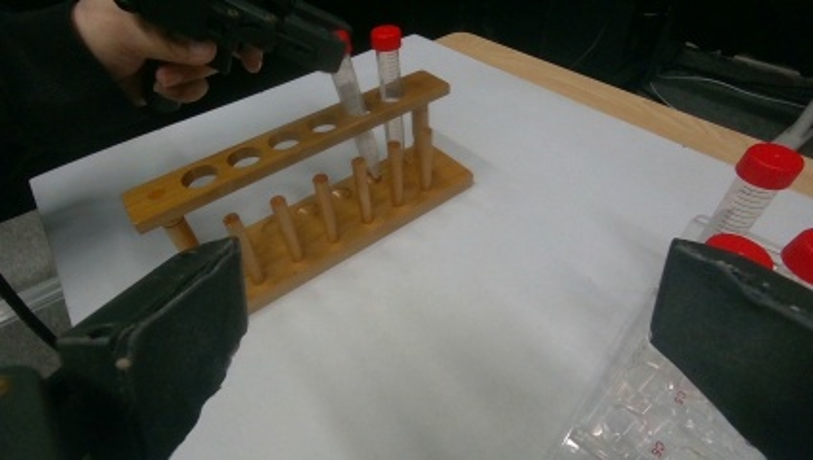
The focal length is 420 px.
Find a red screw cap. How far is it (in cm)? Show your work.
Position in the image: (771, 163)
Edge pixels: (762, 186), (778, 144)
Apparent span = √((778 - 762)² + (186 - 144)²) = 45 px
Real span ≈ 2.0 cm
Depth = focal length × real span / apparent span = 420 × 2.0 / 45 = 18.7 cm
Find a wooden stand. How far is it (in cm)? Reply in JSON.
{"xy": [315, 230], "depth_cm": 32.0}
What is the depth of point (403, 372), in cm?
25.2
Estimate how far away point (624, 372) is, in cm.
17.7
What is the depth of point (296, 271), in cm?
29.4
